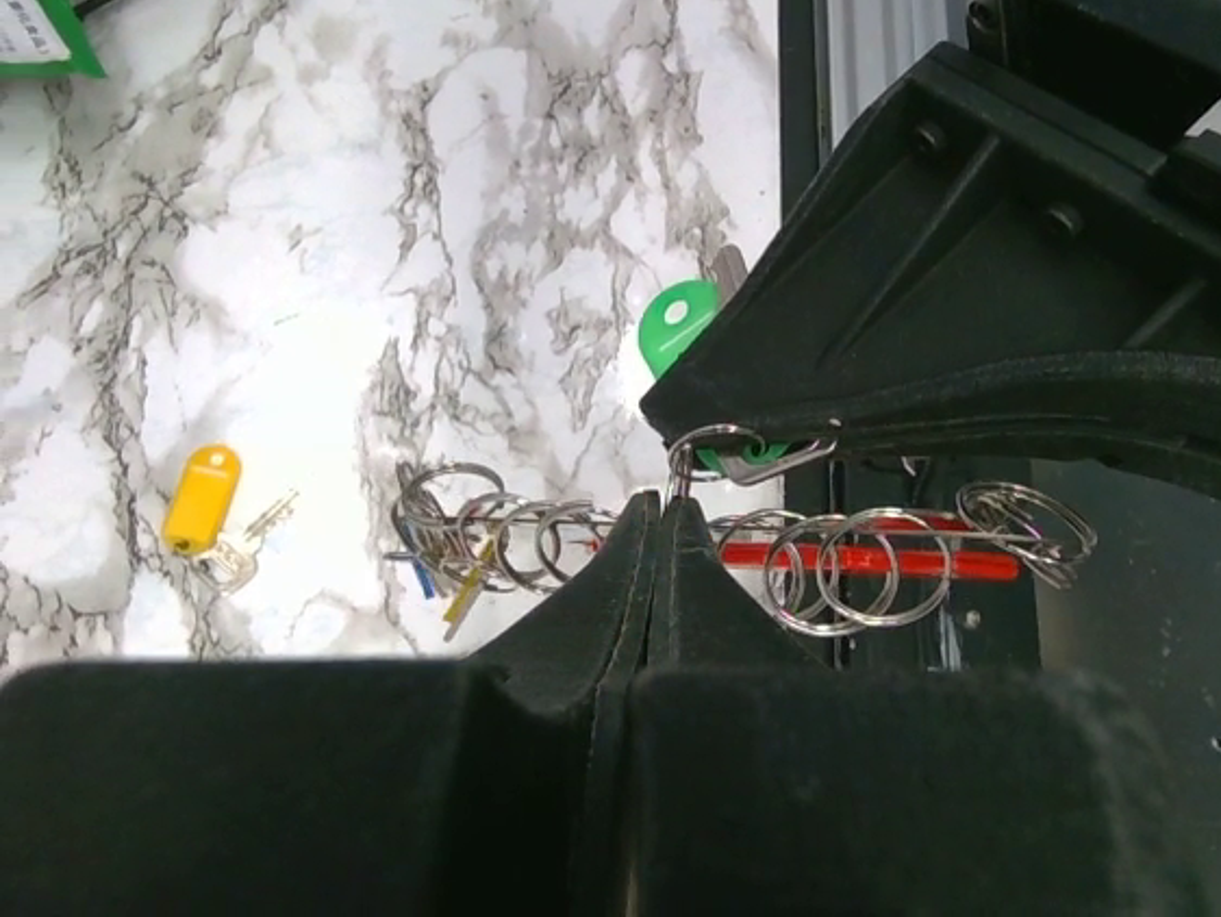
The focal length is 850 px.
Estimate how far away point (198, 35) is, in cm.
41.7
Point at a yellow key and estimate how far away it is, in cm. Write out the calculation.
Pixel: (205, 492)
Edges: (183, 555), (219, 445)
Apparent size = √((219 − 183)² + (555 − 445)²) = 116 px
Actual size ≈ 4.9 cm
Distance from the camera = focal length × actual size ÷ apparent size = 850 × 4.9 ÷ 116 = 35.9 cm
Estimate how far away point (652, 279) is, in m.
0.467
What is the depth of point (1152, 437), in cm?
13.5
